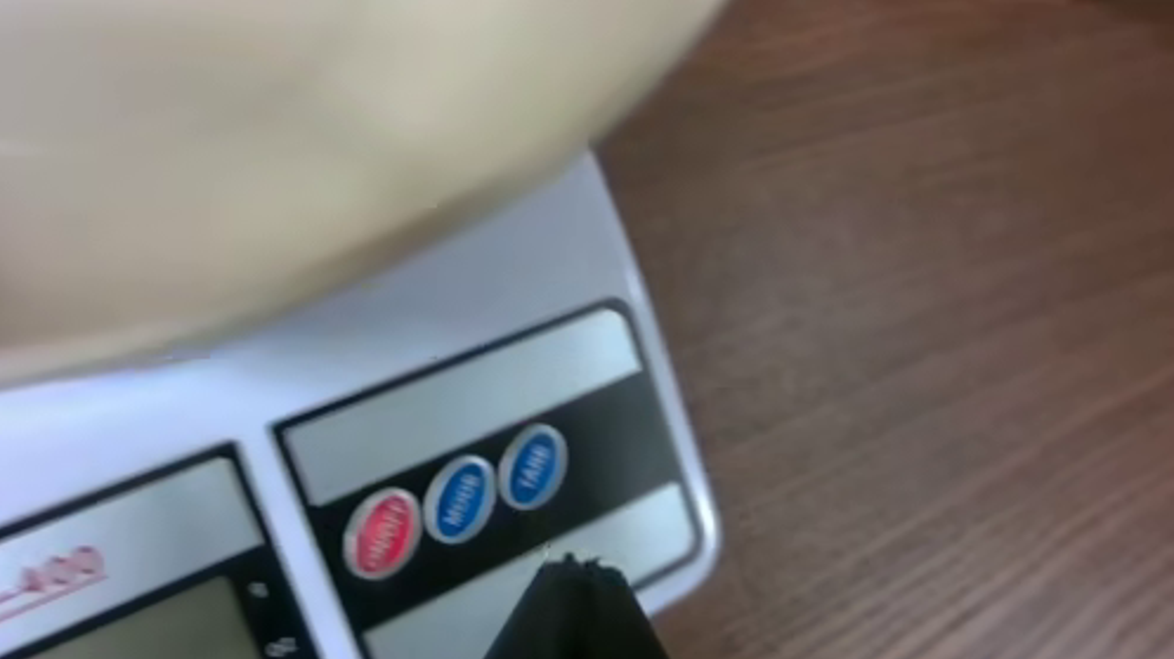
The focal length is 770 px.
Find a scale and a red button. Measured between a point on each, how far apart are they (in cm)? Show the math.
Scale: at (192, 553), depth ≈ 11.6 cm
Red button: at (386, 518), depth ≈ 12.8 cm
Gap in the image plane ≈ 2.7 cm
Depth gap = 12.8 − 11.6 = 1.2 cm
Straight-line distance = √(gap in the image plane² + depth gap²) = √(2.7² + 1.2²) = 3.0 cm
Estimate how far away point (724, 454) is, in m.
0.17
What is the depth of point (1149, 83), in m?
0.25
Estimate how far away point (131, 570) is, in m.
0.11
